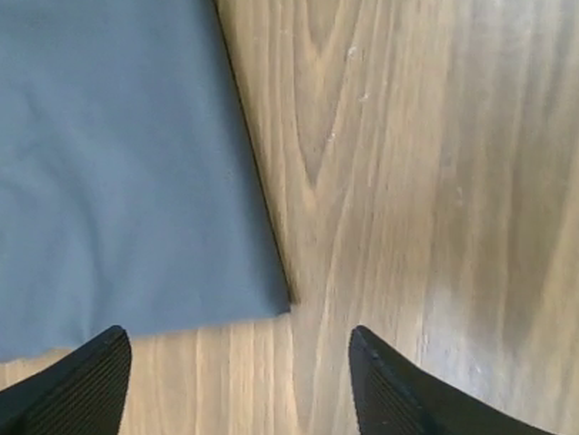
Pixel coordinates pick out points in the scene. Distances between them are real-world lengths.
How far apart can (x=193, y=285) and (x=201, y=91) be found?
0.079 metres

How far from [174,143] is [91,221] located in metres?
0.063

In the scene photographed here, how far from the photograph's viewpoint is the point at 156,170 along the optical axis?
23.9cm

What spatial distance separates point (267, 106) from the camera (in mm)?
210

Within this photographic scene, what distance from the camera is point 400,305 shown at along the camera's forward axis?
19.4 centimetres

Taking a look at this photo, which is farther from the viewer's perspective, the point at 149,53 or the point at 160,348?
the point at 160,348

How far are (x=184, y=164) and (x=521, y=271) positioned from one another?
0.438ft

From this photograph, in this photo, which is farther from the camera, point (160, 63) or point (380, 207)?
point (160, 63)

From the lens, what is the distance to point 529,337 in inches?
6.85

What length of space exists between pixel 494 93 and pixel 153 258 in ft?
0.494

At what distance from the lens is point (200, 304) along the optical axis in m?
0.229

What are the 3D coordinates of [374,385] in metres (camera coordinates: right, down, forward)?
(0.018, 0.036, 0.118)

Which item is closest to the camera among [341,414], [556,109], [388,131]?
[556,109]

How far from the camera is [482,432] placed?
7.7cm

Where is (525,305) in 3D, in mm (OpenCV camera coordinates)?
(73, 27, 174)

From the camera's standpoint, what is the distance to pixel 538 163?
168mm

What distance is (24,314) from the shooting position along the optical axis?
0.919ft

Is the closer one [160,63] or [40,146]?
[160,63]

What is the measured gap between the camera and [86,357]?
4.51 inches

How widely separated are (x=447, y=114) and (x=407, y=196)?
1.11 inches

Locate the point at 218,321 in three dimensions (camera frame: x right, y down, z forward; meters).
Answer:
(-0.028, 0.042, 0.220)

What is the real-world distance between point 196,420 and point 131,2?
0.183m

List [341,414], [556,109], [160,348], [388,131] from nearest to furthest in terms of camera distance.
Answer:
[556,109]
[388,131]
[341,414]
[160,348]
